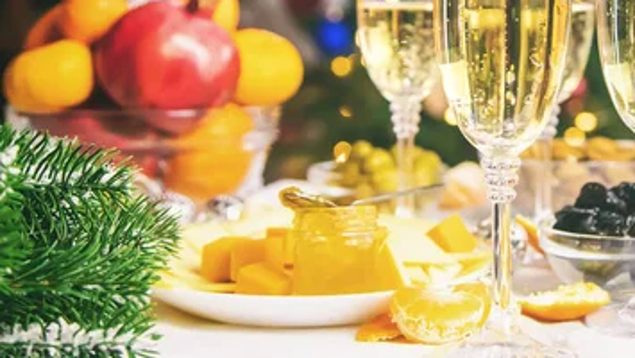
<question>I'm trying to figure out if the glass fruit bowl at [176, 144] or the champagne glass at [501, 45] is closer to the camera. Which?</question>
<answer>The champagne glass</answer>
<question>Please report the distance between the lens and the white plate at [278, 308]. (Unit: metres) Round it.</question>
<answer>1.00 metres</answer>
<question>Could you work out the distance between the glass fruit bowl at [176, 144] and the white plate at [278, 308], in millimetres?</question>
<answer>297 millimetres</answer>
